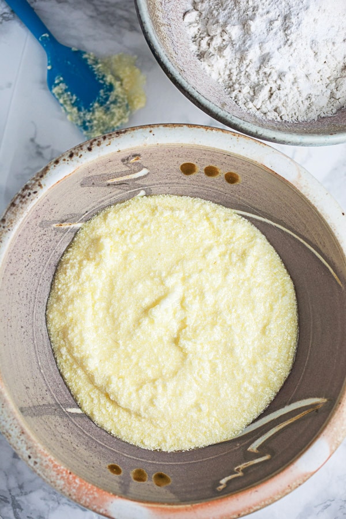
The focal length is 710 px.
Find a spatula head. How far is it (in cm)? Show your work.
Position in the image: (86, 90)
Edges: (49, 45), (117, 127)
Size in pixels = sqrt((117 - 49)^2 + (127 - 45)^2) = 107 px
Real size ≈ 8.0 cm
Depth = focal length * real size / size in pixels = 710 * 8.0 / 107 = 53.1 cm
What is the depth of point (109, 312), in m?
0.47
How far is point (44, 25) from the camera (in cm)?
54.3
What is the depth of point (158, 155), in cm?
47.0
